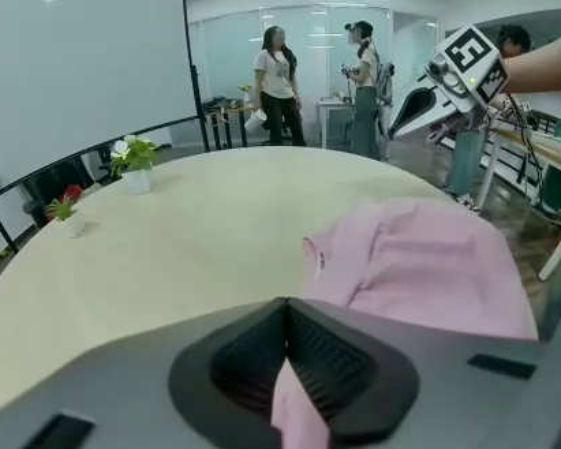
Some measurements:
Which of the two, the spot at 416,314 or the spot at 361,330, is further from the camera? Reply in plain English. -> The spot at 416,314 is the farther one.
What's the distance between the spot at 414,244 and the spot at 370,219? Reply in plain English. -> Around 2.9 inches, point to point.
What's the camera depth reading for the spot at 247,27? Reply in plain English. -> It's 97.2 inches away.
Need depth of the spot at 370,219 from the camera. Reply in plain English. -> That's 11.4 inches.
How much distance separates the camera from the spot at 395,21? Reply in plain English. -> About 83.8 inches.
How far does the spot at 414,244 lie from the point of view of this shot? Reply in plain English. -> Looks like 9.5 inches.
